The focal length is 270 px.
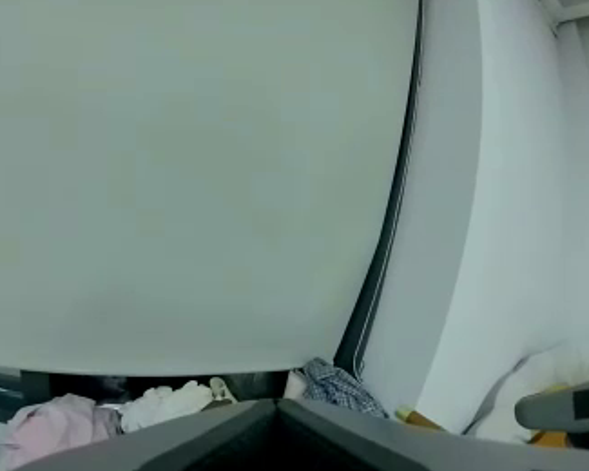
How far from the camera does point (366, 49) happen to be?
0.732 metres

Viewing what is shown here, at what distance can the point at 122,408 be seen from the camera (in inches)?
18.57

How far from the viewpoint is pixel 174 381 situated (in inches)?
23.07

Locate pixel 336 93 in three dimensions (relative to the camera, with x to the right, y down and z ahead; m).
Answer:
(0.113, -0.379, 0.697)

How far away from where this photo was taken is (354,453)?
61 millimetres

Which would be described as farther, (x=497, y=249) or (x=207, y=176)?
(x=497, y=249)

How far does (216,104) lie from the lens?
553mm

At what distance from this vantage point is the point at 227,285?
2.024ft

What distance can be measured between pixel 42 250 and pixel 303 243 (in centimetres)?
59.1

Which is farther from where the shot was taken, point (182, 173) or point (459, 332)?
point (459, 332)

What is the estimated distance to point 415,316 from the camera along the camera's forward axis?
0.686m

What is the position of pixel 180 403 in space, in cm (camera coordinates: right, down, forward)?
(-24.7, 36.5, 49.7)

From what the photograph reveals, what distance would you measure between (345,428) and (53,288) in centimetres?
60.6

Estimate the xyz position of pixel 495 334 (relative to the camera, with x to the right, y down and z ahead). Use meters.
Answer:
(0.679, 0.309, 0.772)

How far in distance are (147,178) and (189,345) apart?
1.283 ft

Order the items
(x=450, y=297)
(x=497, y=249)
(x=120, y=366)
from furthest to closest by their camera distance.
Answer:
(x=497, y=249), (x=450, y=297), (x=120, y=366)

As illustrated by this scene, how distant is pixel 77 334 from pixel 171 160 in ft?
1.384

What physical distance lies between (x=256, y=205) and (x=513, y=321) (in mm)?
1008

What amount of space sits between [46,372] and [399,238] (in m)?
0.985

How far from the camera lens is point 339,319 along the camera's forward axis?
81.6cm

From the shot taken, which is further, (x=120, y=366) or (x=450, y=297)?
(x=450, y=297)

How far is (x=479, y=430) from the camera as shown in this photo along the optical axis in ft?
2.459

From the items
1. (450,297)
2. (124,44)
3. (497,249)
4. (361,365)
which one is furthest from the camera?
(361,365)
